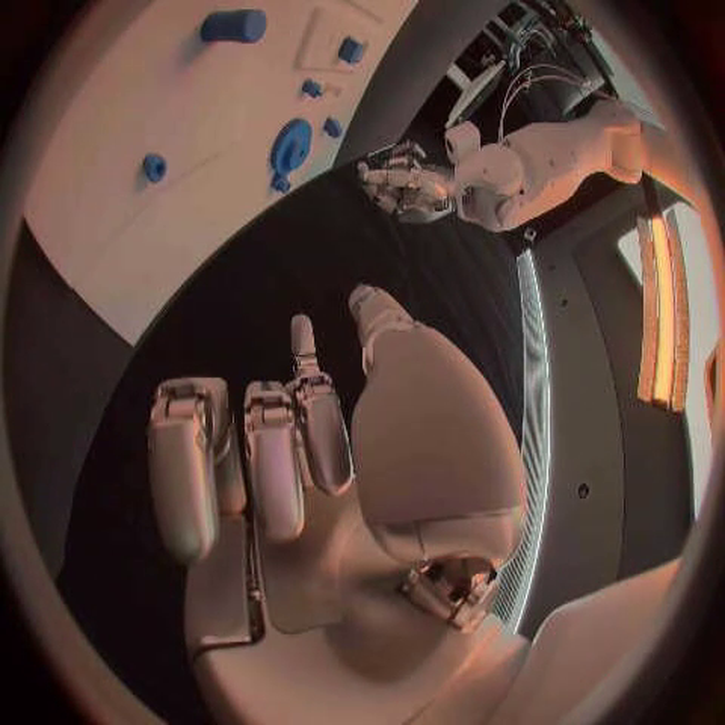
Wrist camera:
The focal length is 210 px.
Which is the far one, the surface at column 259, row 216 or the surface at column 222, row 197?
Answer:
the surface at column 259, row 216
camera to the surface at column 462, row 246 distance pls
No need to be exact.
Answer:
Approximately 1273 mm.
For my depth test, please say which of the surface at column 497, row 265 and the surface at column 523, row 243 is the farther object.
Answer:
The surface at column 523, row 243 is more distant.
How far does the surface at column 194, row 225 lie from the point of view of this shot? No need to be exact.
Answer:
The camera is 144 mm from the surface at column 194, row 225.
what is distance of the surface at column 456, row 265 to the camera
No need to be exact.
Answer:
Roughly 1164 mm from the viewpoint.
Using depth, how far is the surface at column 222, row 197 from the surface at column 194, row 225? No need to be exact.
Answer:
The distance is about 38 mm.
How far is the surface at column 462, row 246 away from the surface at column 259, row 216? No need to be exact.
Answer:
My estimate is 1464 mm.
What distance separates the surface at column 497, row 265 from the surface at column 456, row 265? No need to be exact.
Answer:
Looks like 859 mm.
